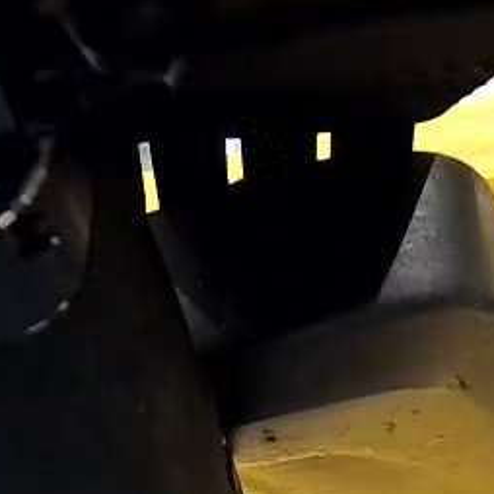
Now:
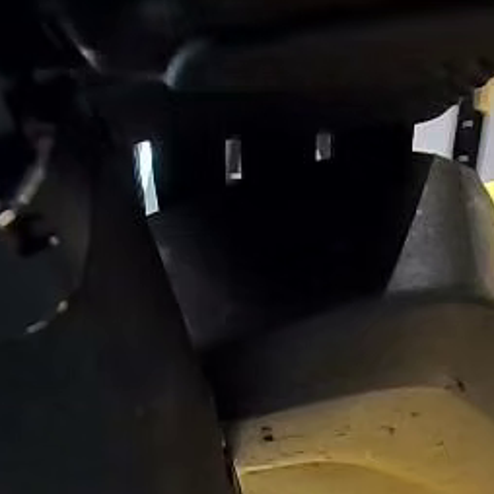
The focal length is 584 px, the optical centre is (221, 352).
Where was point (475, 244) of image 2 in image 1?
on the gripper
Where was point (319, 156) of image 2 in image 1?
moved
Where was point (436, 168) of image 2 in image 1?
on the gripper
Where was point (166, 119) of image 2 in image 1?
on the gripper
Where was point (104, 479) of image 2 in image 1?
on the gripper
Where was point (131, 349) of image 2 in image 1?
on the gripper
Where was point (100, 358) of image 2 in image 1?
on the gripper
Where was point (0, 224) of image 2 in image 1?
on the gripper
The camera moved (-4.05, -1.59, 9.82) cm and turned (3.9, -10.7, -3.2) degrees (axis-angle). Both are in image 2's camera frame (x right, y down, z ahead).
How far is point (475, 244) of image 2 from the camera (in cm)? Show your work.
Same point in image 1: it moves with the camera, so can't triangulate
Estimated depth ≈ 8.6 cm
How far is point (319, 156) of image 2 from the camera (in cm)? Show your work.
Same point in image 1: it moved, so can't triangulate
Estimated depth ≈ 9.8 cm
